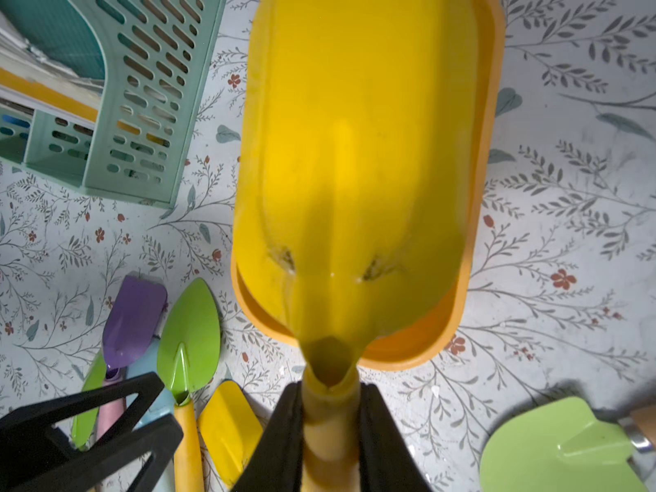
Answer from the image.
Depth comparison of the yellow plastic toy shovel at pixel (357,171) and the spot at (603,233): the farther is the spot at (603,233).
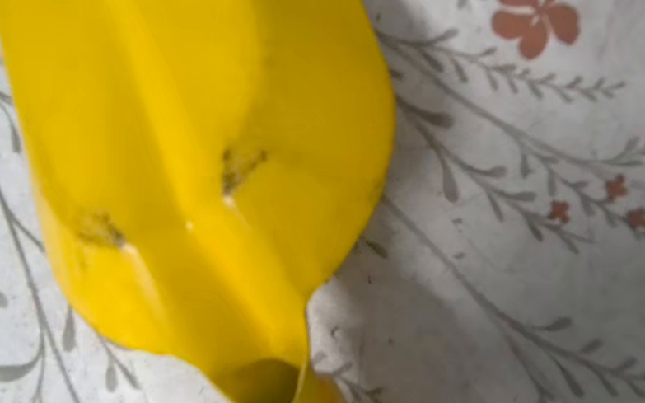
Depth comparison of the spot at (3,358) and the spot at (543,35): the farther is the spot at (3,358).
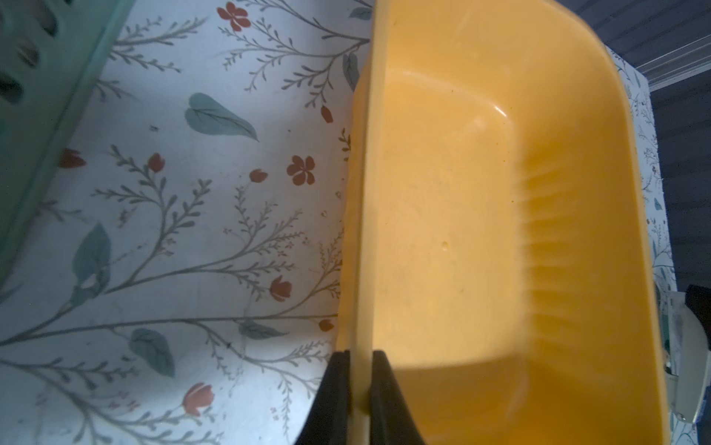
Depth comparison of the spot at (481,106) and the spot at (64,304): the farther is the spot at (481,106).
